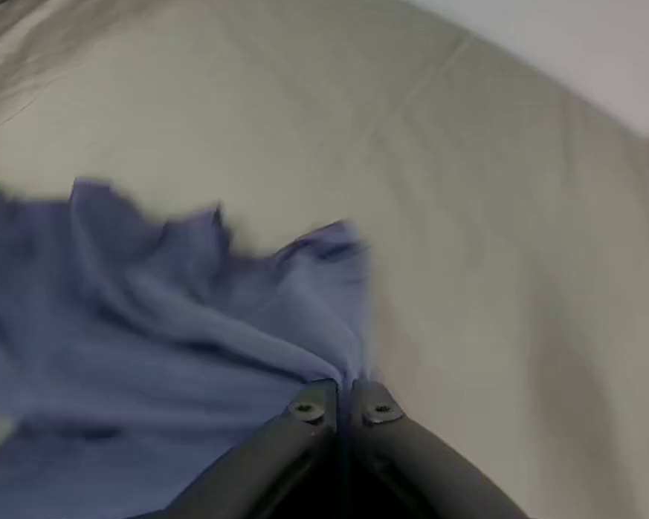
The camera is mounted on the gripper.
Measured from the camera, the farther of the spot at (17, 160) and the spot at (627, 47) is the spot at (627, 47).
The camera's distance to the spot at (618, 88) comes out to 90.0 cm.
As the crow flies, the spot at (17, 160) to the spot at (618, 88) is 128.8 cm.
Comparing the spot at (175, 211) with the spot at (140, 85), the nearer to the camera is the spot at (175, 211).
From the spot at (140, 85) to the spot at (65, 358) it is 29.8 cm.
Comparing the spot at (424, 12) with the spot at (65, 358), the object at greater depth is the spot at (424, 12).
